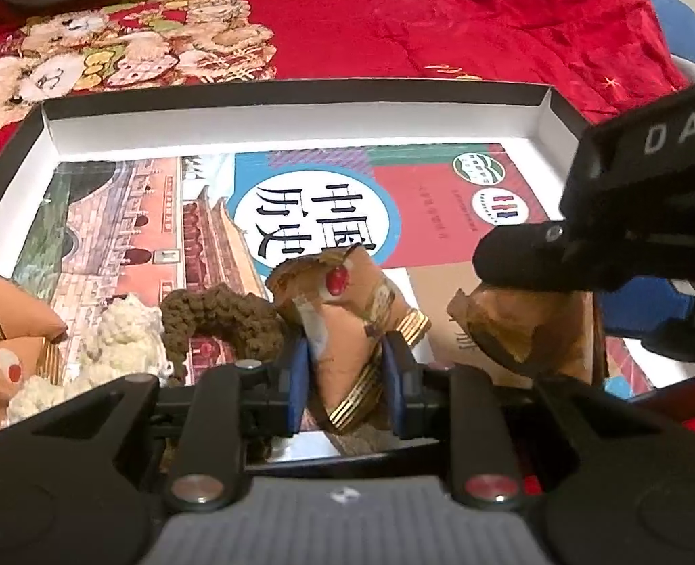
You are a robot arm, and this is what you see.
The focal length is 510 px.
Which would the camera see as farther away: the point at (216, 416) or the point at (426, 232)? the point at (426, 232)
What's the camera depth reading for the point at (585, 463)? 6.4 cm
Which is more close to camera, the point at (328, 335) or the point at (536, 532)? the point at (536, 532)
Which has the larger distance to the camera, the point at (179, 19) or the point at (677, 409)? the point at (179, 19)
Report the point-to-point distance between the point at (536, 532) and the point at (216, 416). 5.4 cm
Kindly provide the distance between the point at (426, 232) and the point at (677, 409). 13.7 cm
